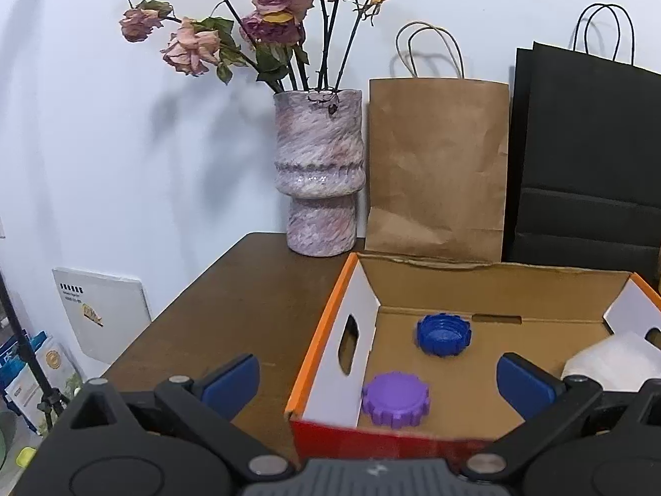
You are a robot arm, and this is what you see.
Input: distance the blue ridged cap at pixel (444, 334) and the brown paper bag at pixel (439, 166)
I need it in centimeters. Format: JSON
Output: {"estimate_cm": 26.3}
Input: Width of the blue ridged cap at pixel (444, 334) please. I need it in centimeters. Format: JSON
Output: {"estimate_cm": 5.3}
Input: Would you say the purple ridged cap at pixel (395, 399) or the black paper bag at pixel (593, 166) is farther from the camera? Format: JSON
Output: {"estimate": "black paper bag"}
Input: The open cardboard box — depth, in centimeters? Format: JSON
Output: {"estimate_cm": 38.1}
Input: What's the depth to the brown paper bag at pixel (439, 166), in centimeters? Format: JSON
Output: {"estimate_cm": 50.7}
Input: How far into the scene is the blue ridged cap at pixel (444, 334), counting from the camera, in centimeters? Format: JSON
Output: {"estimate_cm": 34.3}
